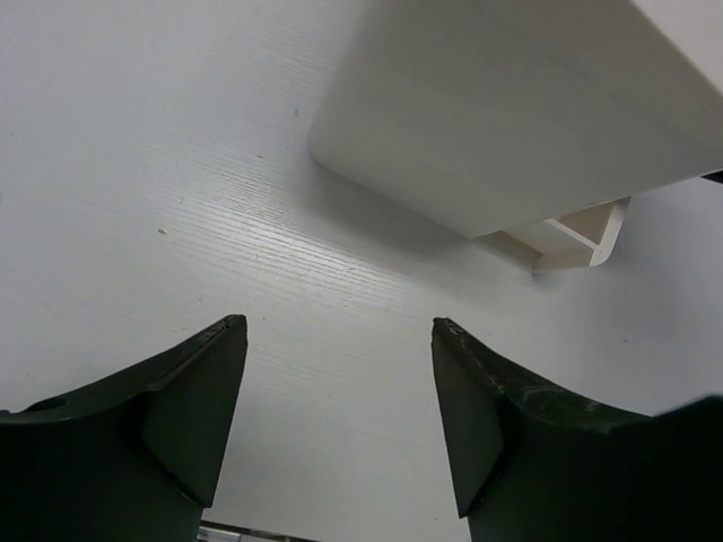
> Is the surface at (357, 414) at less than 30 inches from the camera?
yep
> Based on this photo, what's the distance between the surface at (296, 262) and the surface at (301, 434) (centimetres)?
about 14.4 centimetres
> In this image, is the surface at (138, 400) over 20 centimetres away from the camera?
nope
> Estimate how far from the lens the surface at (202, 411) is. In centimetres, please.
about 10.9 centimetres
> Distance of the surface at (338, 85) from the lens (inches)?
about 11.2 inches
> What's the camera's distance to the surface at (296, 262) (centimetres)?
about 37.9 centimetres
